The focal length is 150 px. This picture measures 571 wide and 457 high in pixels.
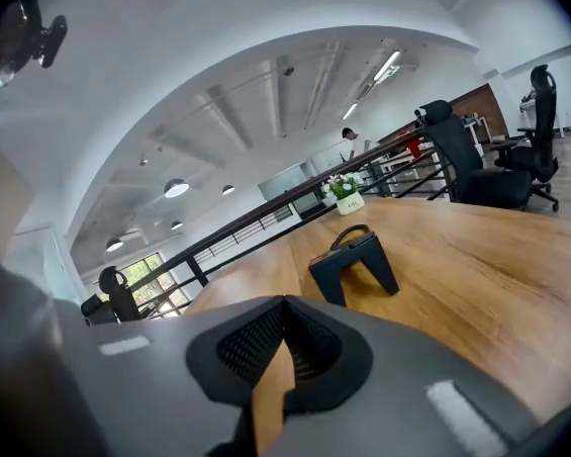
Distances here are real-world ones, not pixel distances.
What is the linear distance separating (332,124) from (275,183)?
3511 millimetres

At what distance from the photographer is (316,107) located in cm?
435.6

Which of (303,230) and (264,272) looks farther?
(303,230)

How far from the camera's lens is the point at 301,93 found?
3551 millimetres

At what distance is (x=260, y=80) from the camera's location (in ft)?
8.337

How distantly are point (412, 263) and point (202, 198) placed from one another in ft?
23.750

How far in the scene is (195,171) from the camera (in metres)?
5.001

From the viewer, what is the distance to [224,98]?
2712 mm

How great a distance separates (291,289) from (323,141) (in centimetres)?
674.1

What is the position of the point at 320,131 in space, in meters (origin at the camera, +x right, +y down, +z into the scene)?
(1.477, -3.991, 5.603)

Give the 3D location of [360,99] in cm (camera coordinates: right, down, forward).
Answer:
(251.6, -427.8, 386.3)

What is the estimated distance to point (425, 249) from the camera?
240 mm

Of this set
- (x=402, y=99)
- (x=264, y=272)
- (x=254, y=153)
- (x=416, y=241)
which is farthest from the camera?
(x=254, y=153)

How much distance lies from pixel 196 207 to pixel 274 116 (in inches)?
195.17

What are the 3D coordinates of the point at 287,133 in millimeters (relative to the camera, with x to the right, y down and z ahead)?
(88, -3837, 5595)

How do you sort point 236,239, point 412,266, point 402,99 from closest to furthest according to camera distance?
point 412,266
point 402,99
point 236,239

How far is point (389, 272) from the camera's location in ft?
0.697

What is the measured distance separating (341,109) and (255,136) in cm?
346.1

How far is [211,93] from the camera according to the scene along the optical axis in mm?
2355

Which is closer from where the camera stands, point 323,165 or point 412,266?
point 412,266

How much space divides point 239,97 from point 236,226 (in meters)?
3.707

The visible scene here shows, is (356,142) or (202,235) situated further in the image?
(202,235)

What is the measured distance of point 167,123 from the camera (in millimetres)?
2465
